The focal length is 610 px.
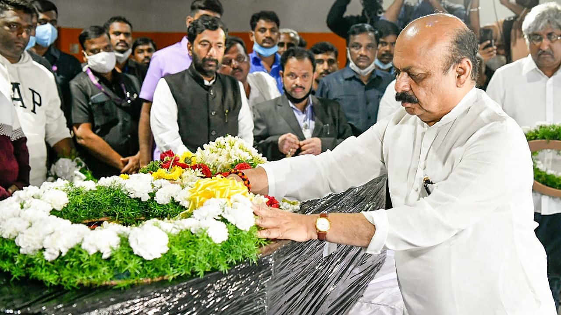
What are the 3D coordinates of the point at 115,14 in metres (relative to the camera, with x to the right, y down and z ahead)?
(-2.12, -1.85, 7.80)

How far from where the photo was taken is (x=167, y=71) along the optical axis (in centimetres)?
529

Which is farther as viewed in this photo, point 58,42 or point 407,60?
point 58,42

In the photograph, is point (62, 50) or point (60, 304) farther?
point (62, 50)

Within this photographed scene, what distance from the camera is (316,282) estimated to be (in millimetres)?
2900

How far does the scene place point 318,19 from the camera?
7.79 m

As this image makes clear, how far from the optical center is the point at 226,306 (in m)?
1.87

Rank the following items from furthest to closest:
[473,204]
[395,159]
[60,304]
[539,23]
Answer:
[539,23], [395,159], [473,204], [60,304]

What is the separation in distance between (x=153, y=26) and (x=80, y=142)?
323 centimetres

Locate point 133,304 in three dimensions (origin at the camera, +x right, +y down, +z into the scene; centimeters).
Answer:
(-40, 40, 166)

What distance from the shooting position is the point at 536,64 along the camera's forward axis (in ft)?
16.5

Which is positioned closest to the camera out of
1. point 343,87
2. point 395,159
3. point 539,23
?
point 395,159

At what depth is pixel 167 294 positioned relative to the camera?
1714 millimetres

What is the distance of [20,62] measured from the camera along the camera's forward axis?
4527 mm

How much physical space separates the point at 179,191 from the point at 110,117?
124 inches

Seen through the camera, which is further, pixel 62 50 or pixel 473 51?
pixel 62 50

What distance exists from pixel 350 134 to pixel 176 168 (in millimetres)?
3037

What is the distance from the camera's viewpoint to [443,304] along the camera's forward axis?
2188 mm

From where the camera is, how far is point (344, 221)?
205cm

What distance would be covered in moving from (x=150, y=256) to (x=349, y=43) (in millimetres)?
5356

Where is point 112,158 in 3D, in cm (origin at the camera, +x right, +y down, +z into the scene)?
(-144, 1, 520)

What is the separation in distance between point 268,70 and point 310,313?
13.5 feet

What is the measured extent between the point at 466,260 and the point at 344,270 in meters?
1.51
